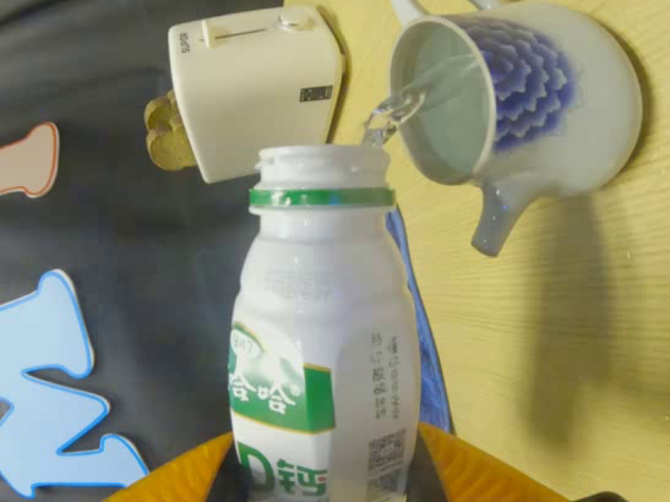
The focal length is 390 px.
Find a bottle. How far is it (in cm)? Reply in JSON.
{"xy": [321, 350], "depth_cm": 8.9}
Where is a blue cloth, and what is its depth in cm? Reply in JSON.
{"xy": [436, 399], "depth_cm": 32.4}
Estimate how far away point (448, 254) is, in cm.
29.0
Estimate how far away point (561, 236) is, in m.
0.179
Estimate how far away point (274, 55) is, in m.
0.352
